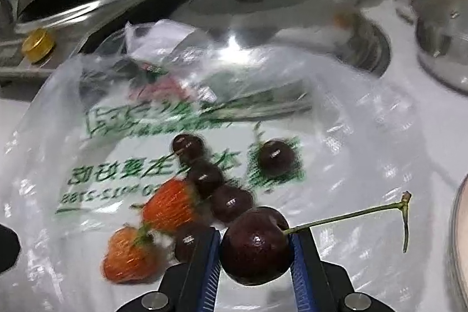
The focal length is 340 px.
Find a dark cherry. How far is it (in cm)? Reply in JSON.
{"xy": [257, 247], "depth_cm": 10.8}
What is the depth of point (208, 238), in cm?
11.1
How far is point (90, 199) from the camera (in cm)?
24.7
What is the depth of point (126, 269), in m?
0.176
